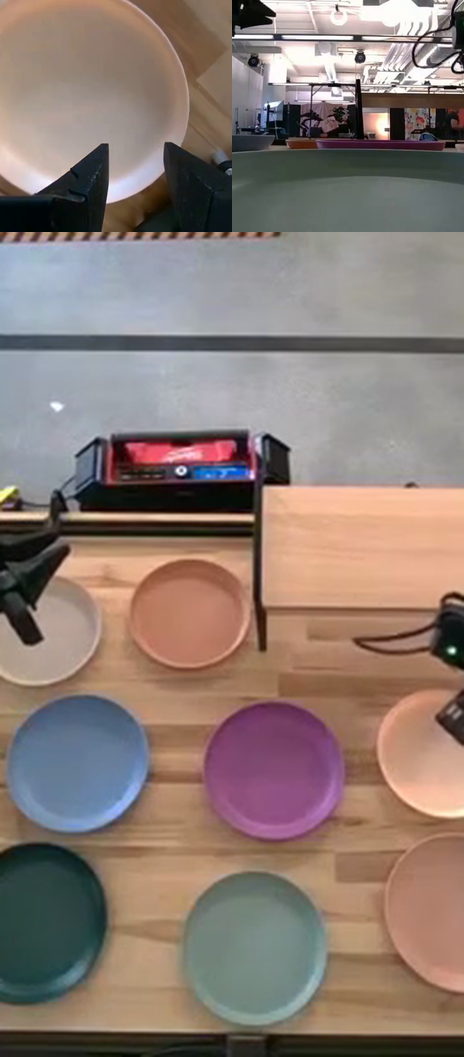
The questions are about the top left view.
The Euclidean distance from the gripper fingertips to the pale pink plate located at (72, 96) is 9.9cm.
